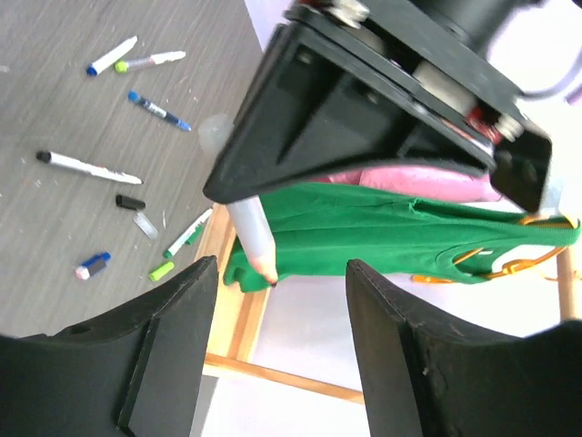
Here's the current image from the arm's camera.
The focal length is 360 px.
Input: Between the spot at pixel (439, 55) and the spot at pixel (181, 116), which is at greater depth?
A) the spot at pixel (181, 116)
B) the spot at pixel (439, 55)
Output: A) the spot at pixel (181, 116)
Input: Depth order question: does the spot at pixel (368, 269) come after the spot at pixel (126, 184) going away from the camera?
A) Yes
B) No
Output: B) No
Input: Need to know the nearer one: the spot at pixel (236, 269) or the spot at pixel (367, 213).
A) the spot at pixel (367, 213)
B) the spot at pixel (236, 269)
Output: A) the spot at pixel (367, 213)
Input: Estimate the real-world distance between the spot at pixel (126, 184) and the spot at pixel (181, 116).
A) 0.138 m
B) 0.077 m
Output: A) 0.138 m
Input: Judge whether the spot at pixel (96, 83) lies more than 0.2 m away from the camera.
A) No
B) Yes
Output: B) Yes
